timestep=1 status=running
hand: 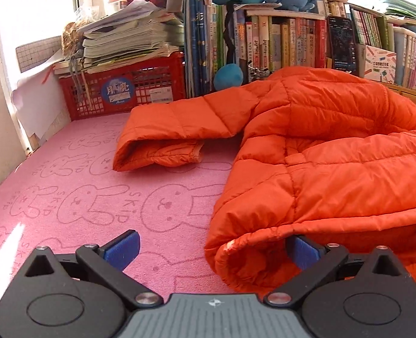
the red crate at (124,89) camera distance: 54 cm
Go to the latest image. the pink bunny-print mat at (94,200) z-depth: 27 cm
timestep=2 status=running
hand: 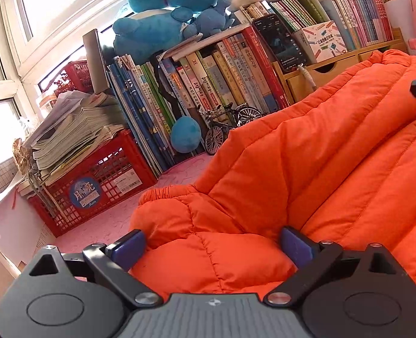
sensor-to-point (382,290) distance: 5 cm
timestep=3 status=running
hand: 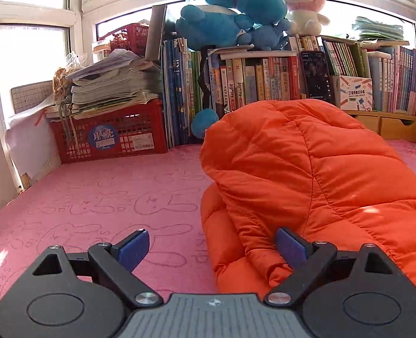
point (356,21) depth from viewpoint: 50 cm
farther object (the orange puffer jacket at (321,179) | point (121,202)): point (121,202)
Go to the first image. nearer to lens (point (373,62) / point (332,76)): point (332,76)
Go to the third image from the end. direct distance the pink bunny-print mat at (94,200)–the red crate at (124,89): 38 cm
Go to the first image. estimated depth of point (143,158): 30 cm
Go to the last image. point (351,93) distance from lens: 49 cm
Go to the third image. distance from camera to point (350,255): 8 cm
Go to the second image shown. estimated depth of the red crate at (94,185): 50 cm
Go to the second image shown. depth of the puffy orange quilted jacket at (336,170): 13 cm
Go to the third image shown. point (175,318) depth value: 5 cm
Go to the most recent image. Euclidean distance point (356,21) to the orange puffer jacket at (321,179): 73 cm
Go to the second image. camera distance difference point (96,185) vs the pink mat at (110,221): 8 cm
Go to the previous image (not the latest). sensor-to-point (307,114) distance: 16 cm
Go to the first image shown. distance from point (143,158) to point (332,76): 30 cm
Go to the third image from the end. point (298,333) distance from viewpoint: 4 cm
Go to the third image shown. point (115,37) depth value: 51 cm
